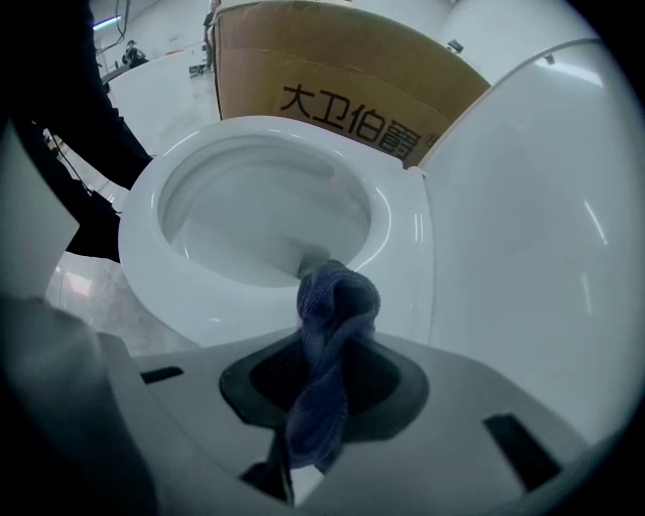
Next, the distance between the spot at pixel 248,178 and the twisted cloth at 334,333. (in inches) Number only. 12.4
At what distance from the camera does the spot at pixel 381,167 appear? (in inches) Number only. 8.9
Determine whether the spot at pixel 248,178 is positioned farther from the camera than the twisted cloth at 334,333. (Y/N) Y
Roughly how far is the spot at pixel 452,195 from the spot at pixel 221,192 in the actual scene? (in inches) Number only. 15.1
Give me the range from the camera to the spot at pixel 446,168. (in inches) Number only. 7.0
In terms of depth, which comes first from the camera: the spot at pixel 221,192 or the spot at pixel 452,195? spot at pixel 452,195
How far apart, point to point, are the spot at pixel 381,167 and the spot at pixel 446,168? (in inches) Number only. 4.1
